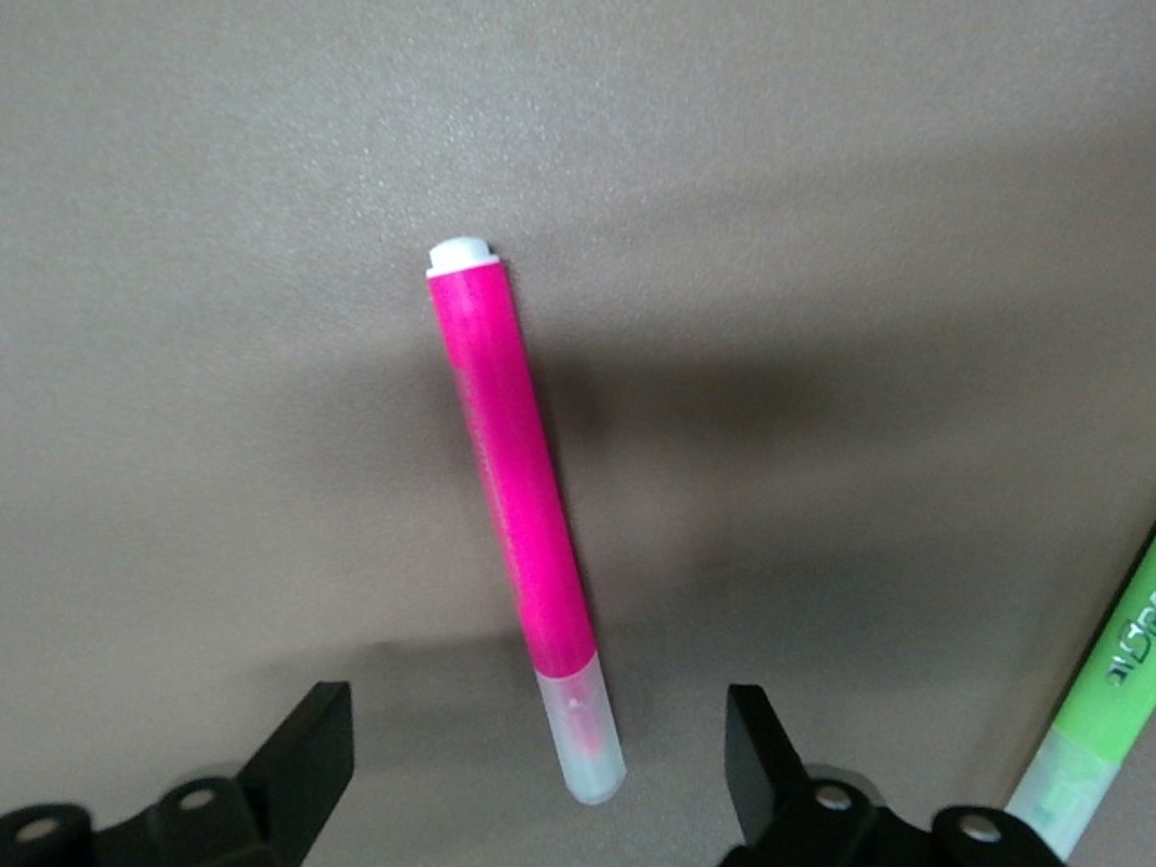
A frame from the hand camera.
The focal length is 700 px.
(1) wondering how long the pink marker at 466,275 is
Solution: 13.1 centimeters
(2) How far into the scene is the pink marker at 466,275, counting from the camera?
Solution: 13.5 centimeters
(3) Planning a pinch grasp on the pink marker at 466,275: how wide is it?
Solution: 1.5 centimeters
